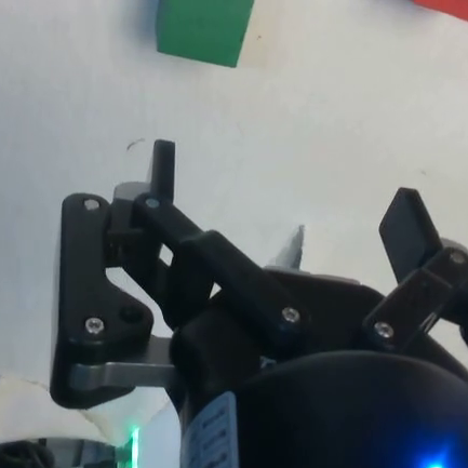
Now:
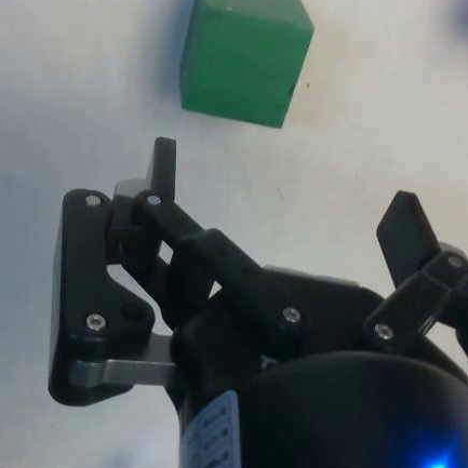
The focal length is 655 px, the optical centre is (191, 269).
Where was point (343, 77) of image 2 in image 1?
[286, 28]
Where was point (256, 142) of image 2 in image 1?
[219, 83]
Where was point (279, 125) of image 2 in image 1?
[234, 65]
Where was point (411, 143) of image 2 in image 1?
[343, 84]
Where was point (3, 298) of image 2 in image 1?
[11, 221]
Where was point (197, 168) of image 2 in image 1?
[171, 105]
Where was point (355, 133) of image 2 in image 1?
[298, 76]
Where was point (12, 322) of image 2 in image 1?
[18, 242]
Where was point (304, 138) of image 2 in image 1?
[257, 80]
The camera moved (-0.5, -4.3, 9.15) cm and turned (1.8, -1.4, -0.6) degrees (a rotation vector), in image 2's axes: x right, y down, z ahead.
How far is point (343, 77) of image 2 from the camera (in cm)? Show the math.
Match in image 1: (286, 28)
Lens distortion: small
Corrected for the turn = (286, 28) rotated by (-1.8, 1.4, 0.6) degrees = (304, 51)
Parallax in x = 304 - 343 = -39 px
Pixels from centre = 304 - 191 = 113 px
Depth = (focal length * move right - pixels from centre * move ahead) / parallax = (655 * (-0.5) - 113 * 9.15) / (-39) = (-327.5 - 1033.95) / (-39) = -1361.45 / (-39) = 34.9 cm
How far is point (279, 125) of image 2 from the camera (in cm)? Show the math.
Match in image 1: (234, 65)
Lens distortion: small
Corrected for the turn = (234, 65) rotated by (-1.8, 1.4, 0.6) degrees = (252, 88)
Parallax in y = 88 - 125 = -37 px
Pixels from centre = 88 - 269 = -181 px
Depth = (focal length * move down - pixels from centre * move ahead) / parallax = (655 * (-4.3) - (-181) * 9.15) / (-37) = (-2816.5 - (-1656.15)) / (-37) = -1160.35 / (-37) = 31.4 cm
